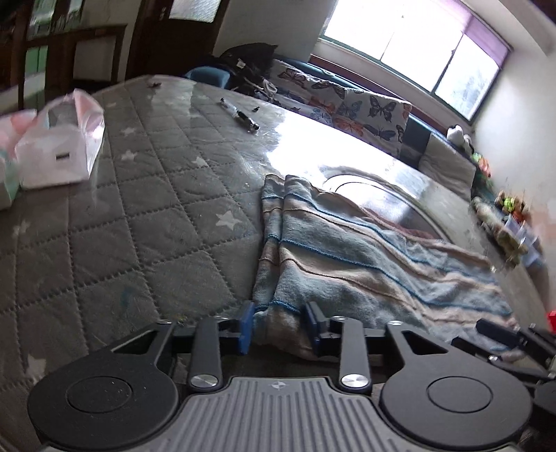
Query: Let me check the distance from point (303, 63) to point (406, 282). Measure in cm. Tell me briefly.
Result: Around 199.6 centimetres, point to point.
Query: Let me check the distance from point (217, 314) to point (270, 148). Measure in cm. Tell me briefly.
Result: Around 27.8 centimetres, point to point.
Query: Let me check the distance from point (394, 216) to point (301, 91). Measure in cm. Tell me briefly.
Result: Around 163.3 centimetres, point to point.
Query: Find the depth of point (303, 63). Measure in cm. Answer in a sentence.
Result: Its depth is about 163.1 centimetres.
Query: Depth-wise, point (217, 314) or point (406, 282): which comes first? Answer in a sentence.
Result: Point (217, 314) is closer to the camera.
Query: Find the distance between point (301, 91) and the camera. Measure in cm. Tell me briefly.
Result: About 161.4 centimetres from the camera.
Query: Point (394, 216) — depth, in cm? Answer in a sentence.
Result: The depth is 36.6 centimetres.
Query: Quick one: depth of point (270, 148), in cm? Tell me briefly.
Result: Somewhere near 36.9 centimetres.
